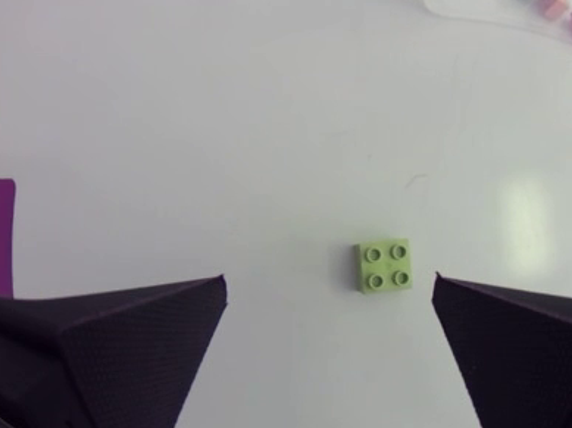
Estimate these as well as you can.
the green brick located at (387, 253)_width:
3 centimetres
